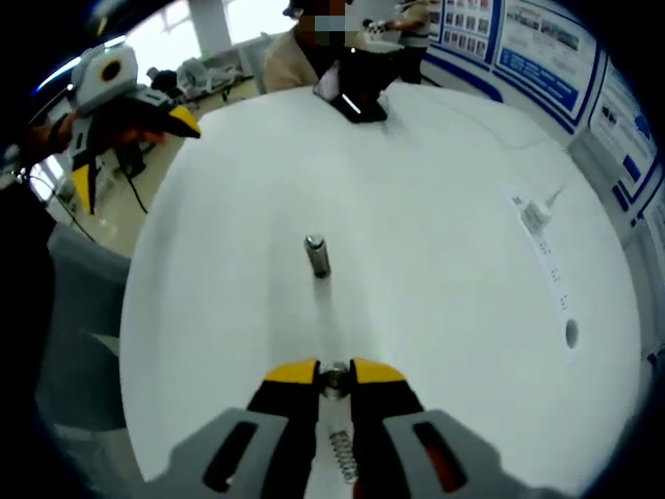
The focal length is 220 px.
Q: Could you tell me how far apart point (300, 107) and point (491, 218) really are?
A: 40.7 centimetres
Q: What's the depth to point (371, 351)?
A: 16.5 centimetres
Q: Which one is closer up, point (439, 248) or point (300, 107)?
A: point (439, 248)
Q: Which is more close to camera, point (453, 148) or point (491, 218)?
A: point (491, 218)
